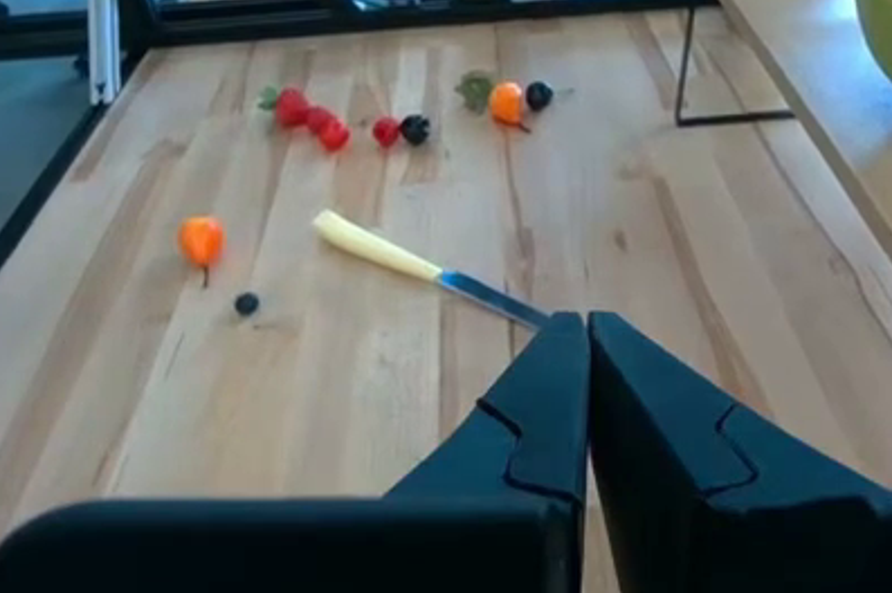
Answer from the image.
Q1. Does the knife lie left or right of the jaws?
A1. Left, I think.

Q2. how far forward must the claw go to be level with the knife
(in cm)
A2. That'd be 38.4 cm.

